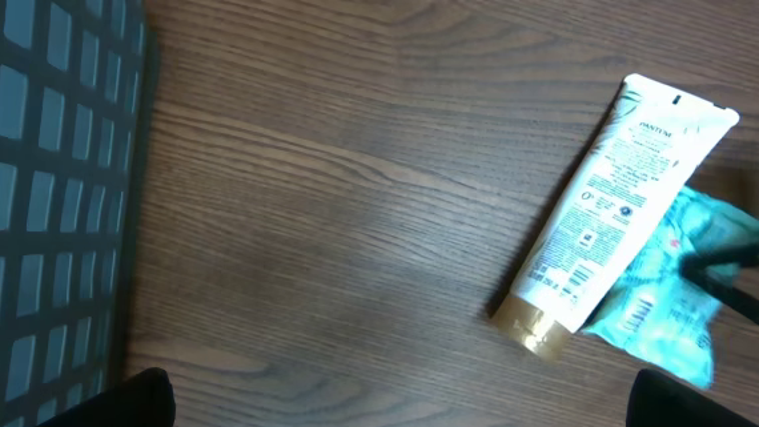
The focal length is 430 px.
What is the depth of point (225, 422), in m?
0.307
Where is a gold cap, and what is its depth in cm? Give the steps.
Location: (531, 327)
Endpoints: (499, 307), (562, 347)
Span in the image = √((562 - 499)² + (347 - 307)²) = 75 px
Physical span ≈ 4.6 cm
Depth = focal length · physical span / span in the image = 430 · 4.6 / 75 = 26.4 cm
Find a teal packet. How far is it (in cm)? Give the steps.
Location: (655, 311)
Endpoints: (646, 360), (722, 201)
Span in the image = √((722 - 646)² + (360 - 201)²) = 176 px
Physical span ≈ 11.8 cm
Depth = focal length · physical span / span in the image = 430 · 11.8 / 176 = 28.8 cm
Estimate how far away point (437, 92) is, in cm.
31.4
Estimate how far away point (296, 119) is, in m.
0.310
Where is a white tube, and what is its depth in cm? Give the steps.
Location: (665, 128)
Endpoints: (505, 332), (686, 93)
Span in the image = √((686 - 505)² + (332 - 93)²) = 300 px
Physical span ≈ 20.5 cm
Depth = focal length · physical span / span in the image = 430 · 20.5 / 300 = 29.4 cm
